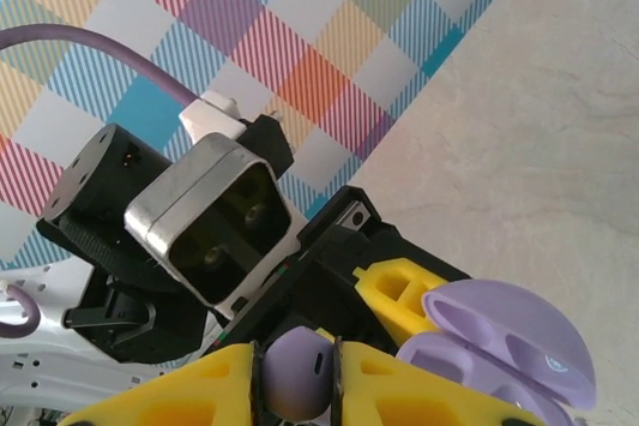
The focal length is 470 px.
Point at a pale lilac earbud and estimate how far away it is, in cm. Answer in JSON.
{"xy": [302, 372], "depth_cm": 8.3}
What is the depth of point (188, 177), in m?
0.14
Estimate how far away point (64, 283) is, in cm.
30.8
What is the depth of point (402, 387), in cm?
7.1
